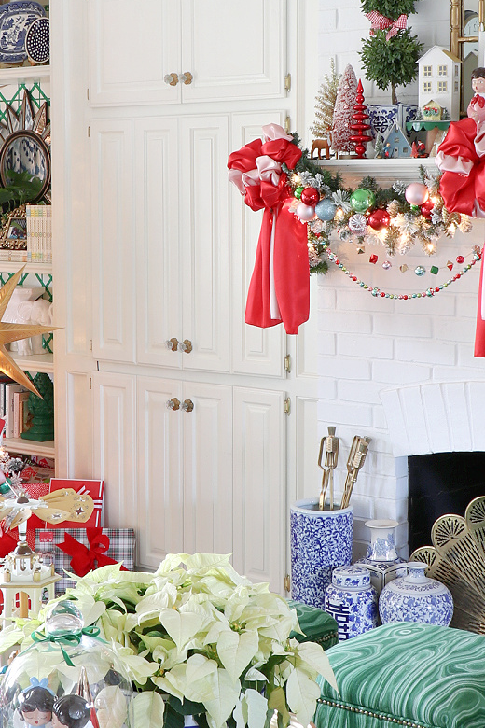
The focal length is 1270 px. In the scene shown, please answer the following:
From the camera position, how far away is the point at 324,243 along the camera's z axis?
12.1 feet

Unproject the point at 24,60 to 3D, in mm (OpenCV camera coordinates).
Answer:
(-828, -1155, 4761)

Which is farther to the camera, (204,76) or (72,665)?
(204,76)

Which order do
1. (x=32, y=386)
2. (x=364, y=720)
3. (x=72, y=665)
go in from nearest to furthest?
(x=72, y=665), (x=364, y=720), (x=32, y=386)

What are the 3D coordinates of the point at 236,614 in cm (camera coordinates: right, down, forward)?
(-1, 40, 209)

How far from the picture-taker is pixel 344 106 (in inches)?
142

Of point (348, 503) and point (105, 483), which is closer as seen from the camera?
point (348, 503)

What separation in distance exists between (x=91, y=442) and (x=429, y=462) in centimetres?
138

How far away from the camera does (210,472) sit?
14.2 feet

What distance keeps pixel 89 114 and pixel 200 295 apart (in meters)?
0.81

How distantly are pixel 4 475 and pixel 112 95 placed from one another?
4.49 ft

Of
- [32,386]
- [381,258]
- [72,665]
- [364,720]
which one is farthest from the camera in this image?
[32,386]

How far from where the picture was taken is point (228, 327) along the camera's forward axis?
424cm

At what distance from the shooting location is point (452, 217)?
3.37 metres

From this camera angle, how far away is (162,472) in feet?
14.7

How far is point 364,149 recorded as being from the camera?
11.9 ft

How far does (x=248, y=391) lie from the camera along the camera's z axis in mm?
4216

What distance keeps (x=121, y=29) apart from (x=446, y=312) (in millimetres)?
1604

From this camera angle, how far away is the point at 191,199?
14.1 ft

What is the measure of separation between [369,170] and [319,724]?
164 centimetres

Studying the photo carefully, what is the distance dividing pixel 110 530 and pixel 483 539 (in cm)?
150

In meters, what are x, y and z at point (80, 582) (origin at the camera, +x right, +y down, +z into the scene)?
(-0.28, 0.38, 2.24)

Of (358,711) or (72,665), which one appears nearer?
(72,665)
